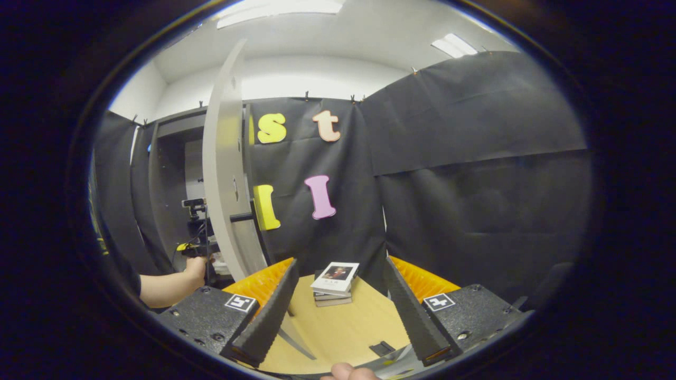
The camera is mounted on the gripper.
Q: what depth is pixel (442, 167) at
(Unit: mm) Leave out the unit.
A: 733
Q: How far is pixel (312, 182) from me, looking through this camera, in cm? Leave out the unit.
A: 100.1
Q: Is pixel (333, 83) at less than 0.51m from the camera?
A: No
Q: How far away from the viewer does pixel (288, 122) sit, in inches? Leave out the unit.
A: 39.2
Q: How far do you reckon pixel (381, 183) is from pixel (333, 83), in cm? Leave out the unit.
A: 102.8
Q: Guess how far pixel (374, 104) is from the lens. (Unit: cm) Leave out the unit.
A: 105.2
